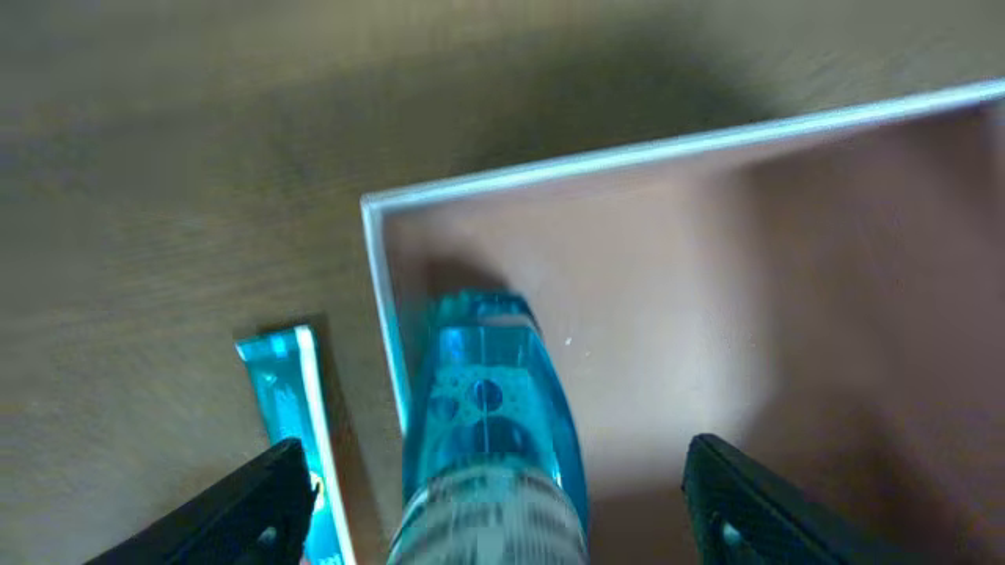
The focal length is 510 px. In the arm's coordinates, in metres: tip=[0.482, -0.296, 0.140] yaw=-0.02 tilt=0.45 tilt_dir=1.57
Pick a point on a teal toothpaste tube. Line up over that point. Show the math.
Teal toothpaste tube: at (286, 411)
Spot straight below the gripper: (504, 354)
Gap right in the picture ≈ -0.098 m
Gap up in the picture ≈ -0.025 m
Picture right, in the arm's axes = (cos(yaw), sin(yaw)) = (cos(-0.02), sin(-0.02)) = (1.000, -0.020)
Picture up, in the arm's axes = (-sin(yaw), cos(yaw)) = (0.020, 1.000)
Move = gap right × picture right + gap up × picture up = -0.098 × (1.000, -0.020) + (-0.025) × (0.020, 1.000) = (-0.099, -0.023) m
Target = tip + move = (0.482, -0.296) + (-0.099, -0.023) = (0.383, -0.319) m
Length of the move = √((-0.099)² + (-0.023)²) = 0.102 m
Lined up to begin with (within 0.02 m)? 0.102 ≥ 0.02, so no
